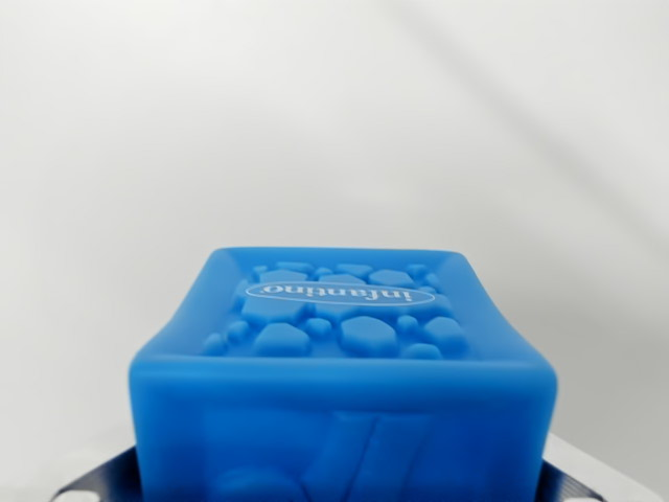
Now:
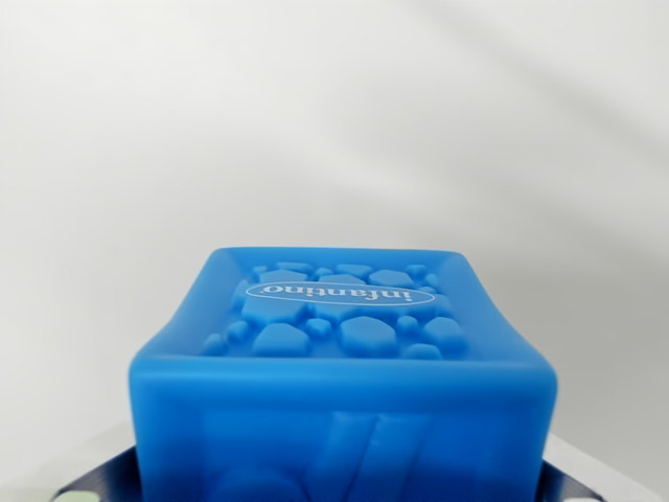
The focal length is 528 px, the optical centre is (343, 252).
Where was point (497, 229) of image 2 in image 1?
[473, 193]
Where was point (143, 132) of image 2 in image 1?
[124, 24]
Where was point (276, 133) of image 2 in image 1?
[264, 51]
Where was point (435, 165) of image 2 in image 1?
[422, 115]
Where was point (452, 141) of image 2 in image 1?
[443, 92]
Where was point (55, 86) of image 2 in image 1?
out of view
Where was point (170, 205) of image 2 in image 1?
[141, 109]
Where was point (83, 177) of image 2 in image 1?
[52, 62]
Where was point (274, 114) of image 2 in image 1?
[265, 30]
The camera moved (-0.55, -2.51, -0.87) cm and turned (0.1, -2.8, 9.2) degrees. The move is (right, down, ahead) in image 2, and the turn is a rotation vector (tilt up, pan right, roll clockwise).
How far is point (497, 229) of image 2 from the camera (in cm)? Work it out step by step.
Match in image 1: (473, 193)
Lens distortion: small
Corrected for the turn = (473, 193) rotated by (-0.1, 2.8, -9.2) degrees = (489, 171)
Parallax in y = 171 - 229 = -58 px
Pixels from centre = 171 - 252 = -81 px
Depth = (focal length · move down - pixels from centre · move ahead) / parallax = (528 · (-2.51) - (-81) · (-0.87)) / (-58) = (-1325.28 - 70.47) / (-58) = -1395.75 / (-58) = 24.1 cm
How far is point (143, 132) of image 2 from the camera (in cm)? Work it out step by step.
Match in image 1: (124, 24)
Lens distortion: small
Corrected for the turn = (124, 24) rotated by (-0.1, 2.8, -9.2) degrees = (121, 65)
Parallax in y = 65 - 132 = -67 px
Pixels from centre = 65 - 252 = -187 px
Depth = (focal length · move down - pixels from centre · move ahead) / parallax = (528 · (-2.51) - (-187) · (-0.87)) / (-67) = (-1325.28 - 162.69) / (-67) = -1487.97 / (-67) = 22.2 cm
